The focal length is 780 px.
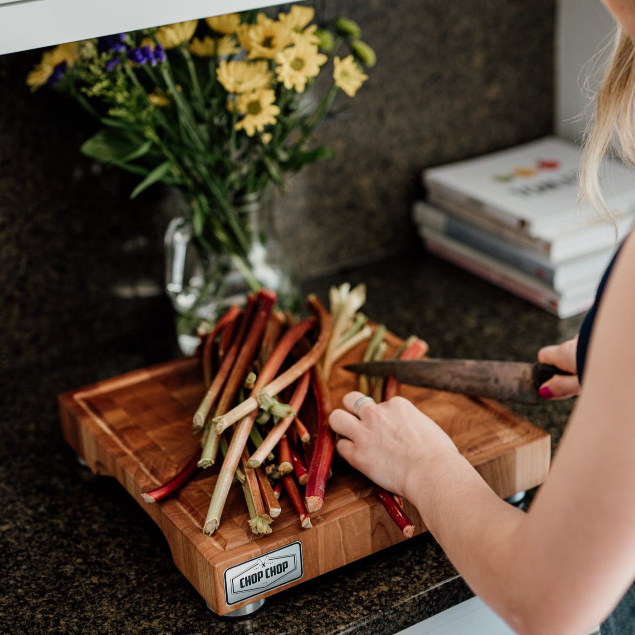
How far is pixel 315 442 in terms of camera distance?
927 mm

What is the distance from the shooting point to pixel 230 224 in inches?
46.5

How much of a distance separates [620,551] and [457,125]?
1.19 m

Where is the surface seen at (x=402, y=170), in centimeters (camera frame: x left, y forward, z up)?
(-17, 158, 30)

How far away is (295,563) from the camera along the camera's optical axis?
0.79 meters

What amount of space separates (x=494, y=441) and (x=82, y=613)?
493mm

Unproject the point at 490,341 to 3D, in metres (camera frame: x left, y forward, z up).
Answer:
(-0.29, 1.31, -0.04)

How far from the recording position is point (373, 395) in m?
1.04

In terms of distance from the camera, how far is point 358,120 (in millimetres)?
1479

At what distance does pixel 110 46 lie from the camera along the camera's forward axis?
0.99 m

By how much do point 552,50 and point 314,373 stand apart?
1.02 meters

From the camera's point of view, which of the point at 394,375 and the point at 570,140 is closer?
the point at 394,375

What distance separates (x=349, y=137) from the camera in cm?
149

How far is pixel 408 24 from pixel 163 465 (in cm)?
96

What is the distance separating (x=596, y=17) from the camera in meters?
1.52

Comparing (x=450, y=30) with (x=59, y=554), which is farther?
(x=450, y=30)

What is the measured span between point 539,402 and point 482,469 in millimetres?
178

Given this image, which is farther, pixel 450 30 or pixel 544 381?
pixel 450 30

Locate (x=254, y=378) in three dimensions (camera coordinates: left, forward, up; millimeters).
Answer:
(75, 941, -73)

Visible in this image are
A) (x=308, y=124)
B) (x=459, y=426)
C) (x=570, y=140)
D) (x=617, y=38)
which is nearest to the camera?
(x=617, y=38)

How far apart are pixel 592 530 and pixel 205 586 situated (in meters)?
0.40

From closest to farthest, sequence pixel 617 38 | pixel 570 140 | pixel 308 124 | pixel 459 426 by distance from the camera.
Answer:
pixel 617 38
pixel 459 426
pixel 308 124
pixel 570 140

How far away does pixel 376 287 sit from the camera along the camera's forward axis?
4.95 ft
